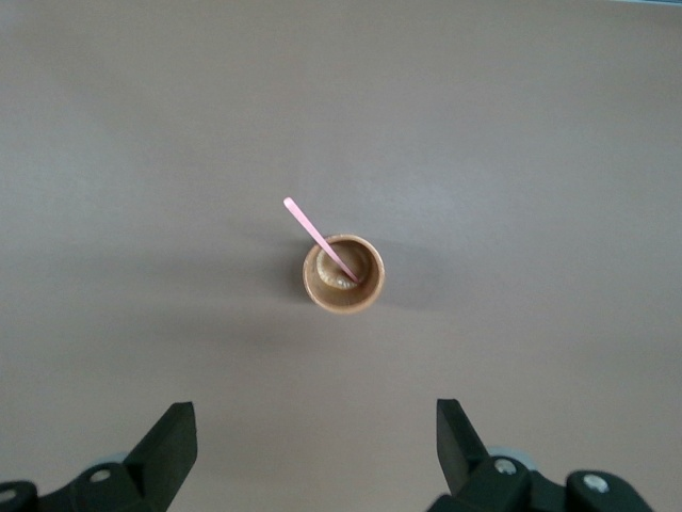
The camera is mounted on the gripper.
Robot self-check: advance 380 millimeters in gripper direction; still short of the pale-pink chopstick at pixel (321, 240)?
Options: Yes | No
No
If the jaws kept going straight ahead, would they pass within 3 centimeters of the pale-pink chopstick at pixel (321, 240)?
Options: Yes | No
No
